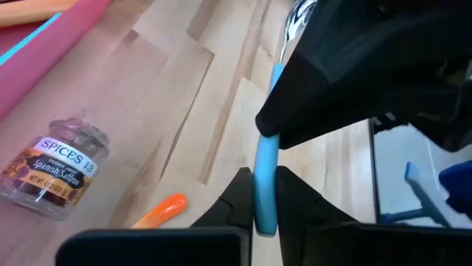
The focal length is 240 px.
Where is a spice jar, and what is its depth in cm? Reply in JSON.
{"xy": [54, 166], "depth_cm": 13.1}
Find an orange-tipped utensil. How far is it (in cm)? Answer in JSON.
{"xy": [159, 210], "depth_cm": 19.5}
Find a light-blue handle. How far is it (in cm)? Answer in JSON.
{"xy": [266, 159], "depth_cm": 10.1}
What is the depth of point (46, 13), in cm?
18.4
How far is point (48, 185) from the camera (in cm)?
12.7
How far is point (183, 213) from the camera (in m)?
0.21
